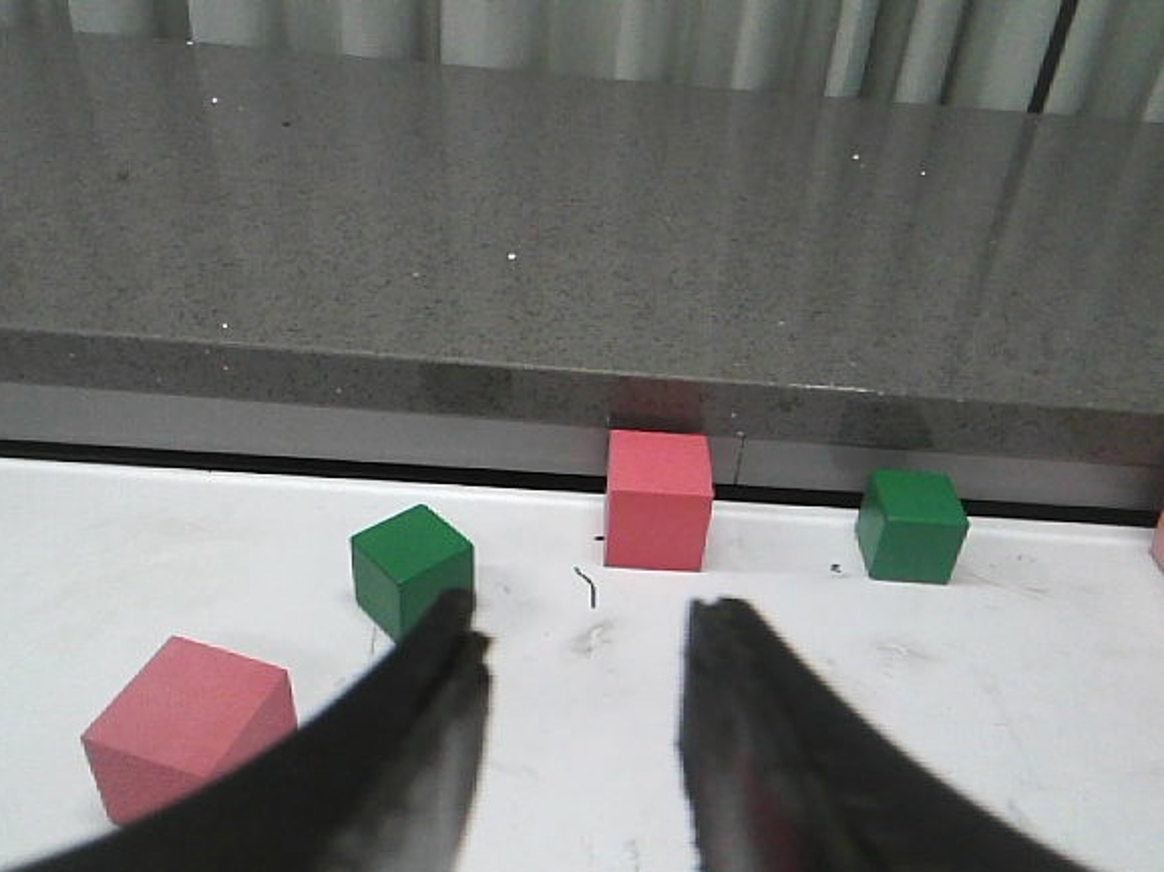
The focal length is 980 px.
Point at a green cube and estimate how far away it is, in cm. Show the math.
Pixel: (913, 523)
Edges: (857, 522), (965, 530)
Apparent size = √((965 − 857)² + (530 − 522)²) = 108 px
Real size ≈ 6.5 cm
Depth = focal length × real size ÷ apparent size = 980 × 6.5 ÷ 108 = 59.0 cm
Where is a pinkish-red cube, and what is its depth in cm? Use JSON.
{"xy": [204, 708], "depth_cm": 41.8}
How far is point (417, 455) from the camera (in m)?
0.644
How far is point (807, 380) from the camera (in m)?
0.603
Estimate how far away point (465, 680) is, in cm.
10.2
